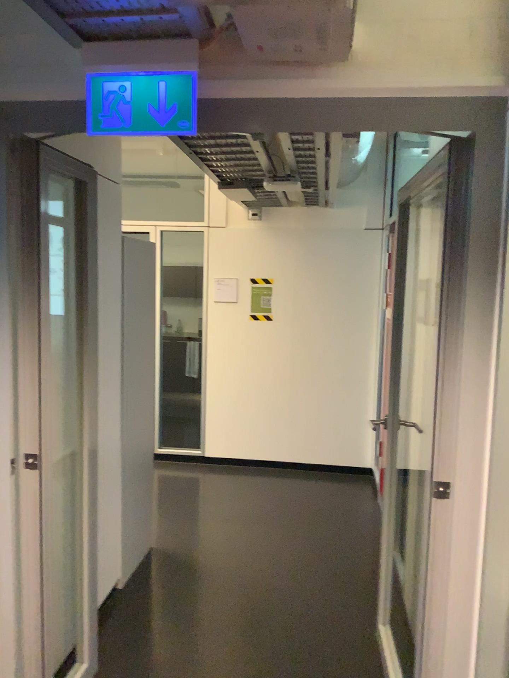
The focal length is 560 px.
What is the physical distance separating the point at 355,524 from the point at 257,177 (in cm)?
242

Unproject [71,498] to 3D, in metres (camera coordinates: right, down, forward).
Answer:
(-0.74, 0.68, 2.28)

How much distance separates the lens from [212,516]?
396 centimetres

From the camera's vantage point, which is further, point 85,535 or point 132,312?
point 132,312

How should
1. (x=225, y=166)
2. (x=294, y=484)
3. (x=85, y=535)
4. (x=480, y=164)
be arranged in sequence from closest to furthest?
(x=480, y=164) → (x=85, y=535) → (x=225, y=166) → (x=294, y=484)

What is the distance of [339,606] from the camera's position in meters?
2.89

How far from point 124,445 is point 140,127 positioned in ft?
6.45

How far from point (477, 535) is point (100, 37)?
175 cm

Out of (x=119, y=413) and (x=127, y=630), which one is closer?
(x=127, y=630)

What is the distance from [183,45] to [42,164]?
0.73 meters

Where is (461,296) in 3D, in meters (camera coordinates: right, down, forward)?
(0.59, -0.10, 1.60)

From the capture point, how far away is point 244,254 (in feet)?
16.1

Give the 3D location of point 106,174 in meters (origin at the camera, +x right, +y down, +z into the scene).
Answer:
(-0.69, -0.73, 2.62)

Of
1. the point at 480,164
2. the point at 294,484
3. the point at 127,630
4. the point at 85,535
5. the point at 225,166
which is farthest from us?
the point at 294,484

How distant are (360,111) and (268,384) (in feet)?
11.8

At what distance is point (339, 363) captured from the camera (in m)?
4.89

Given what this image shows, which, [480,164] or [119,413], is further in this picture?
[119,413]

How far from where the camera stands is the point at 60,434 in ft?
7.19

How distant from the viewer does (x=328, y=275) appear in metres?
4.85

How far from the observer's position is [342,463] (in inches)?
193

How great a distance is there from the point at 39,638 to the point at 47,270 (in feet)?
4.12

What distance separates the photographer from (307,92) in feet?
5.14

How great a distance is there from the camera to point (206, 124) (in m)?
1.61
